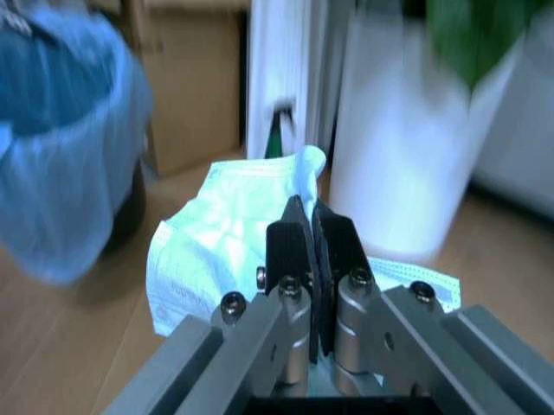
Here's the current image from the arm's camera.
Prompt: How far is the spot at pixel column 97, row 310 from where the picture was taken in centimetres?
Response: 58.2

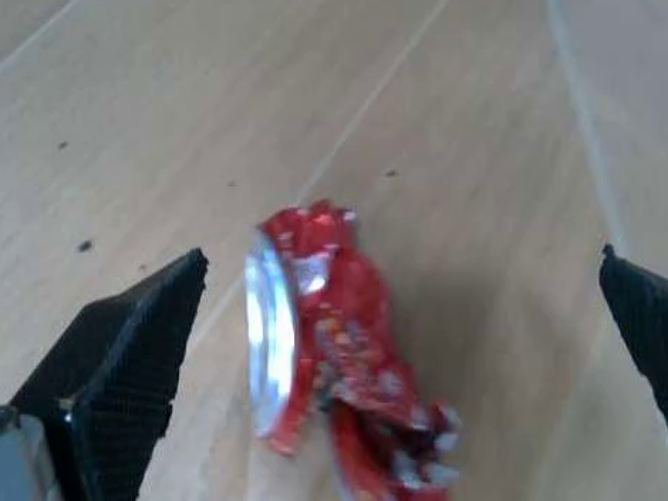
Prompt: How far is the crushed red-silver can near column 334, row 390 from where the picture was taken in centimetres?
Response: 15.2

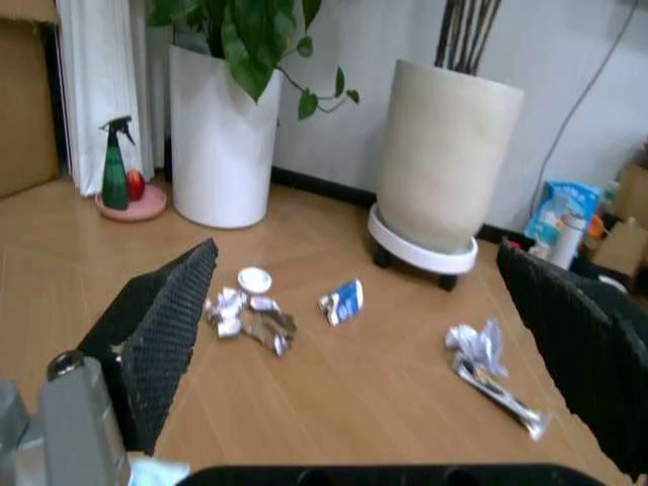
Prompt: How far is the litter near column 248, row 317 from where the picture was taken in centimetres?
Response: 78.1

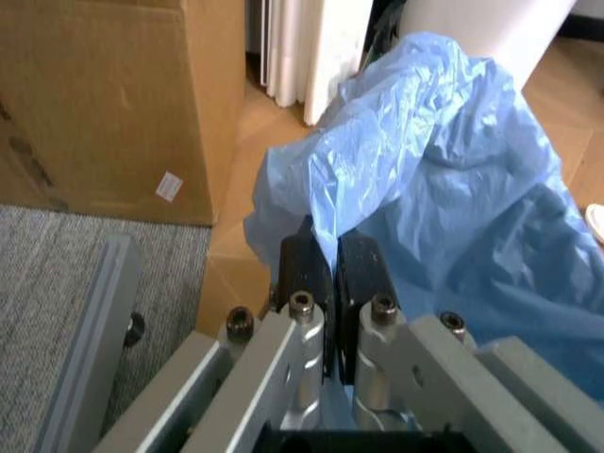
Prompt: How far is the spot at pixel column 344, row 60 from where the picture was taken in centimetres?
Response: 69.8

